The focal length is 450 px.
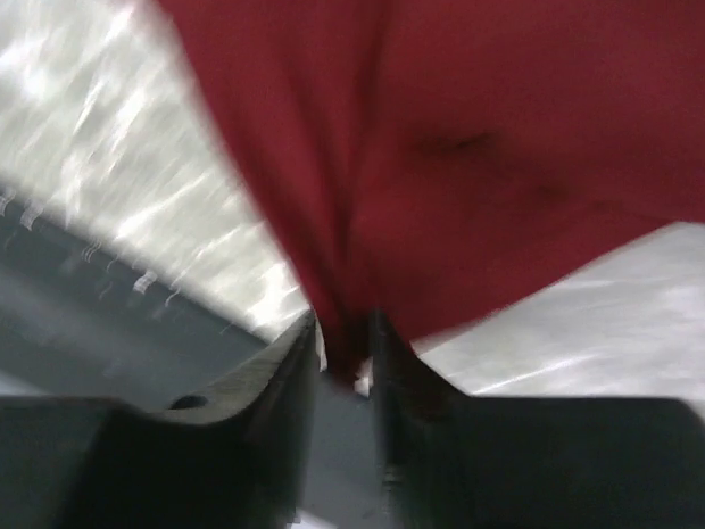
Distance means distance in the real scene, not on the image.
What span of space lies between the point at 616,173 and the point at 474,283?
6.4 centimetres

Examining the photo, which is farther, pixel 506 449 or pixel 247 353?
pixel 247 353

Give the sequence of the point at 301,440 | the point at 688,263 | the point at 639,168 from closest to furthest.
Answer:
the point at 301,440 → the point at 639,168 → the point at 688,263

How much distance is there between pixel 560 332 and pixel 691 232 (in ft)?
0.208

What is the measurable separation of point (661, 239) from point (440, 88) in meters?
0.104

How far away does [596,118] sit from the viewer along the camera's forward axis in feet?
0.462

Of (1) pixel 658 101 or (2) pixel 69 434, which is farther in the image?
(1) pixel 658 101

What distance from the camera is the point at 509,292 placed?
181 mm

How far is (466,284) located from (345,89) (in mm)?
89

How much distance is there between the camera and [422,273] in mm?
178

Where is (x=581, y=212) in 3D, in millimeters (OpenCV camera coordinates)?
(83, -19, 159)

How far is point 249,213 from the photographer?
180mm

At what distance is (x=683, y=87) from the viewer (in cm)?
13.2

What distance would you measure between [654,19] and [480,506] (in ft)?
0.486

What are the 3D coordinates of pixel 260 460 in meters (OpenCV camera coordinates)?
(-0.015, 0.033, 0.075)

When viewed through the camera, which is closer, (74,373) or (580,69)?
(580,69)

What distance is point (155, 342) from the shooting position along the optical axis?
222 mm

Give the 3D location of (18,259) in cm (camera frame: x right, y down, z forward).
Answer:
(-15.2, -0.2, 20.3)

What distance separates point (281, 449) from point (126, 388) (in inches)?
7.42

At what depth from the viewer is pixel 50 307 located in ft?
0.711

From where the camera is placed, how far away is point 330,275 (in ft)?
0.584

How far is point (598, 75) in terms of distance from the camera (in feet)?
0.443

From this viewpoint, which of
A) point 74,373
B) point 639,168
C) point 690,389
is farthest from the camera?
point 74,373
